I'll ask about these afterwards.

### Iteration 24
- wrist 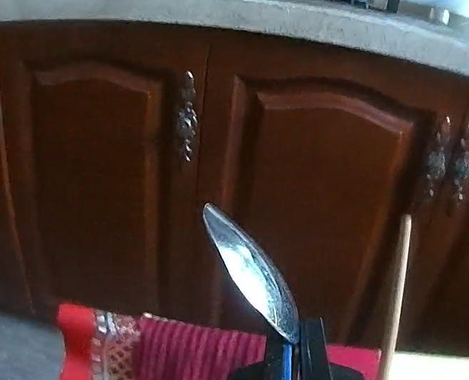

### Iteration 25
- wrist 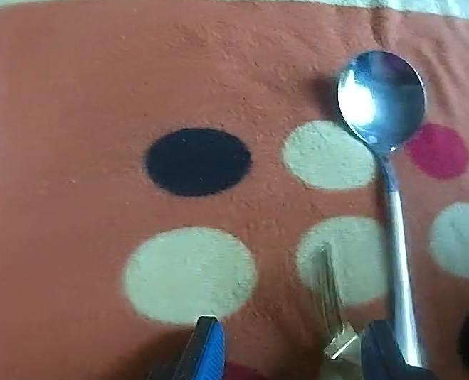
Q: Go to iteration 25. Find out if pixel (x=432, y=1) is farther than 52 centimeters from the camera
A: no
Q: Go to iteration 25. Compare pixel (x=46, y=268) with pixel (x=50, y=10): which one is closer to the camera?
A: Between pixel (x=46, y=268) and pixel (x=50, y=10), the lens is nearest to pixel (x=46, y=268).
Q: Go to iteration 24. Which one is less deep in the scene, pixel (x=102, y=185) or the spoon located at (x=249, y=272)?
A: For pixel (x=102, y=185) versus the spoon located at (x=249, y=272), closer to the camera is the spoon located at (x=249, y=272).
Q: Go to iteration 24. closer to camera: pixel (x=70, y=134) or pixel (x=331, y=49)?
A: Of the two, pixel (x=70, y=134) and pixel (x=331, y=49), the one nearest the camera is pixel (x=331, y=49).
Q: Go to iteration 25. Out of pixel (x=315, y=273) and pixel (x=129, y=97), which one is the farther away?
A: Out of pixel (x=315, y=273) and pixel (x=129, y=97), the one further from the camera is pixel (x=129, y=97).
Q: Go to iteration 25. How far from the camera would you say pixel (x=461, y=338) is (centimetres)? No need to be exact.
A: The range from the camera to pixel (x=461, y=338) is 14 centimeters.
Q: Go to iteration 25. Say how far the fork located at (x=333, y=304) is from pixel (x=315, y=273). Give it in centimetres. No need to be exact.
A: The 3D distance between the fork located at (x=333, y=304) and pixel (x=315, y=273) comes to 1 centimeter.
